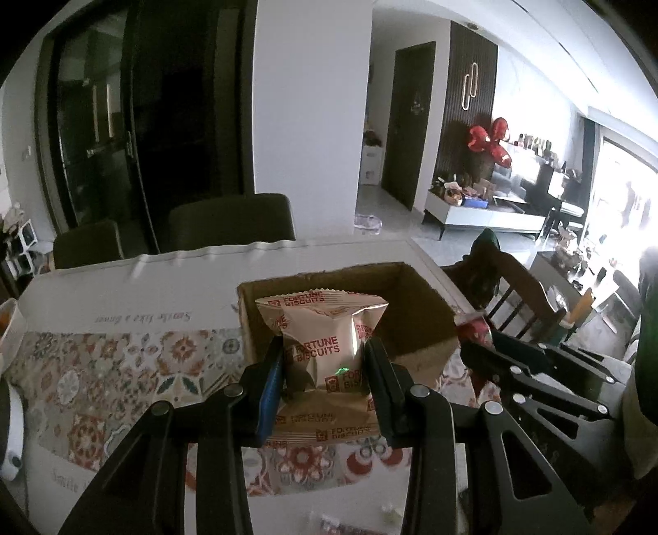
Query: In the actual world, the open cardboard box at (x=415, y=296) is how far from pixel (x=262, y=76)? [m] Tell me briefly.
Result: 1.23 meters or so.
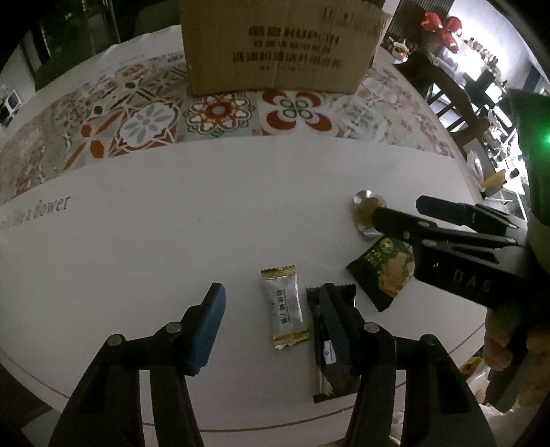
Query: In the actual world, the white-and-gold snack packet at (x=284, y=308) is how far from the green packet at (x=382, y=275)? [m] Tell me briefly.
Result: 0.08 meters or so.
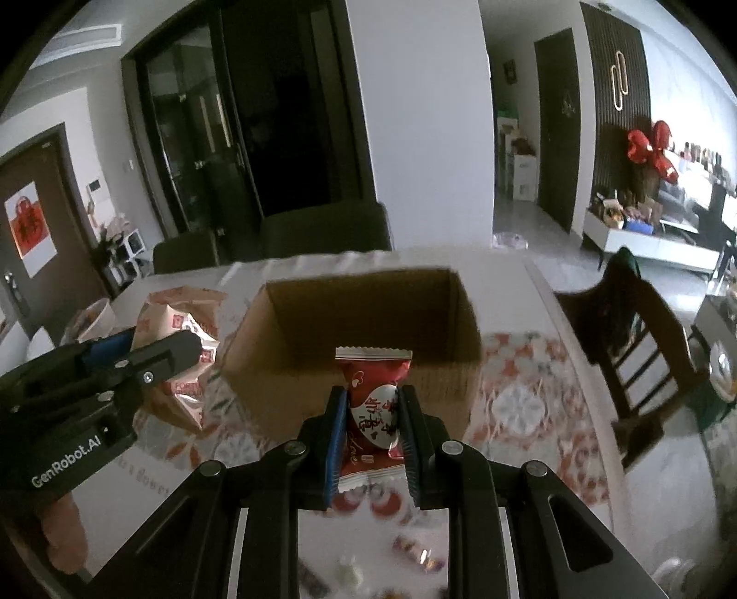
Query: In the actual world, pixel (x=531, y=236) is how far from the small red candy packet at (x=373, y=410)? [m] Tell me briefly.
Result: 2.69 meters or so.
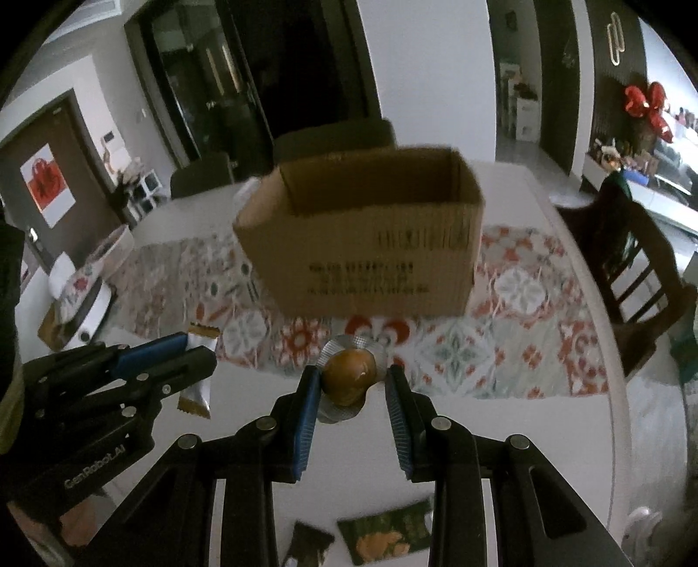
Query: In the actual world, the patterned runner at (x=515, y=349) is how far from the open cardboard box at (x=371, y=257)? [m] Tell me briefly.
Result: 0.19 meters or so.
